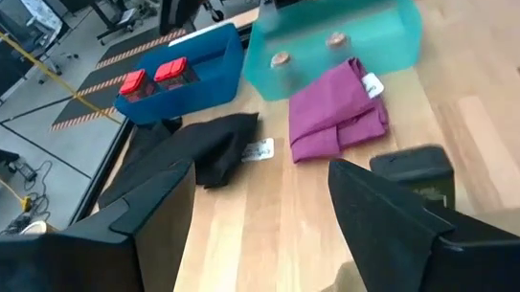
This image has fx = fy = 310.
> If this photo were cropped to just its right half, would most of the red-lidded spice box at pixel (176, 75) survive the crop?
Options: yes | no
no
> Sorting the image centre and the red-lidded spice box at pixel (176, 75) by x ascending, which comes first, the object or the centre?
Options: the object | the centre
the object
